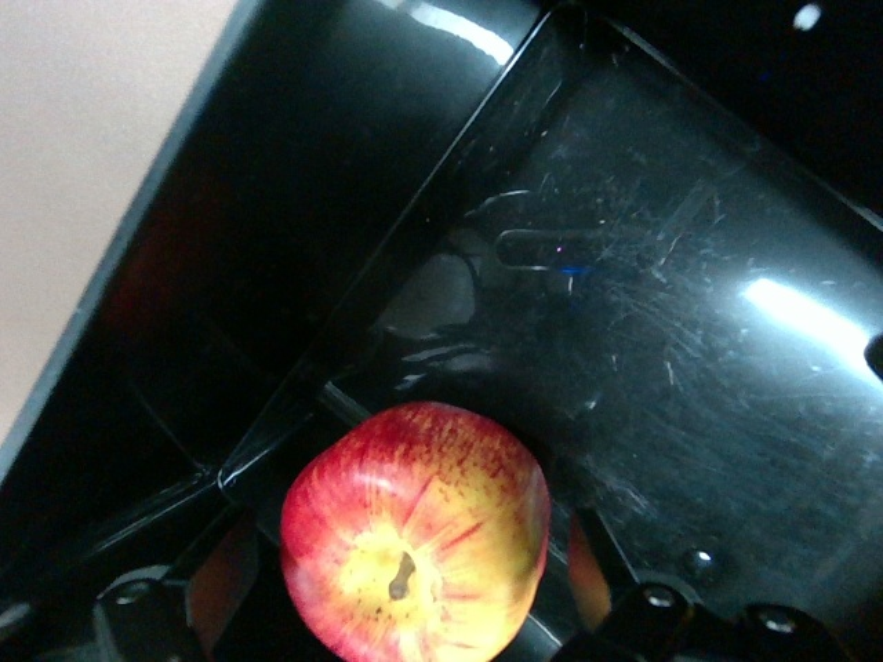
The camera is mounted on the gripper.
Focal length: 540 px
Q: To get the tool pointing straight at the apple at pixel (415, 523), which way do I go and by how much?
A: Right: 4 mm, up: 23 mm.
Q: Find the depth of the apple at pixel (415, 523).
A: 122 mm.
